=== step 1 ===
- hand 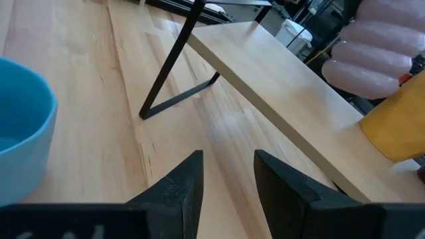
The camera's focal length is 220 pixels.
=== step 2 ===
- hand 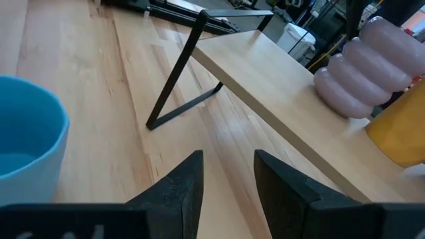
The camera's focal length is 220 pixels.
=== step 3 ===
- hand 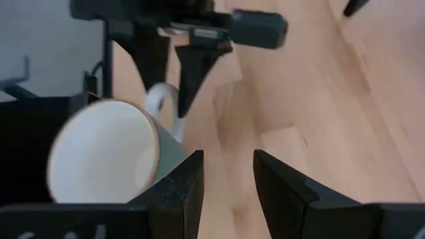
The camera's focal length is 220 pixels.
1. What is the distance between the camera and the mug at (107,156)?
6.3 inches
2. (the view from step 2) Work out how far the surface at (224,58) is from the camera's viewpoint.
9.3 inches
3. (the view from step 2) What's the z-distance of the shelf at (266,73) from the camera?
10.4 inches
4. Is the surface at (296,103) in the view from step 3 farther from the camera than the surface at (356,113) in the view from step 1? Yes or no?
no
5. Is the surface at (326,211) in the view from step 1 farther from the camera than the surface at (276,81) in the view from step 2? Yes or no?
no
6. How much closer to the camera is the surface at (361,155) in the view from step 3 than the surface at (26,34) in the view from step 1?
2.5 inches
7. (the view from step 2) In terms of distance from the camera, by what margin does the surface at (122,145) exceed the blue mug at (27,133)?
3.1 inches
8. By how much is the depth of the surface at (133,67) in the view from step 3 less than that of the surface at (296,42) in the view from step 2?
84.3 inches
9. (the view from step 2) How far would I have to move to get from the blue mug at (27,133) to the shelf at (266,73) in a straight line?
10.1 inches
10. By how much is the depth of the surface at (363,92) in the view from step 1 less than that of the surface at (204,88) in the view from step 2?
7.4 inches
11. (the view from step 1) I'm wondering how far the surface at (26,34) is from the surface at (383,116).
19.3 inches
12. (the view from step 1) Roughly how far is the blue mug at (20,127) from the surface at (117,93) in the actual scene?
5.1 inches
